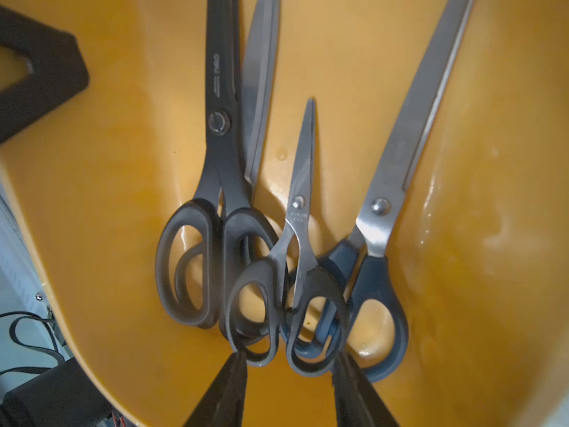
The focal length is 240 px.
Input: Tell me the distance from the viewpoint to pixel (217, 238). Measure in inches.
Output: 5.4 inches
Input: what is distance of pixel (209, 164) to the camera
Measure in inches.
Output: 5.1 inches
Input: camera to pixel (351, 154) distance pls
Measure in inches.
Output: 4.4 inches
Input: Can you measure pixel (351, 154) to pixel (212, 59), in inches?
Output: 3.0 inches
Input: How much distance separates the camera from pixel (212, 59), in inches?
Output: 4.5 inches
